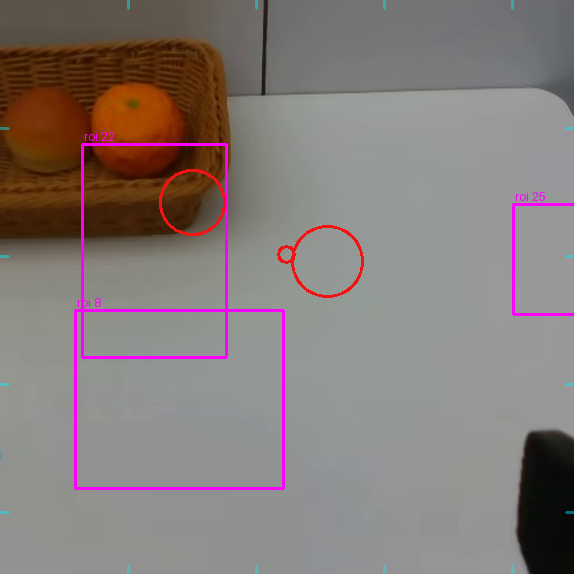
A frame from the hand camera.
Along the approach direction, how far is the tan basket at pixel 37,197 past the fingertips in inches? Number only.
15
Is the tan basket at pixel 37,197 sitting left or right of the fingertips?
left
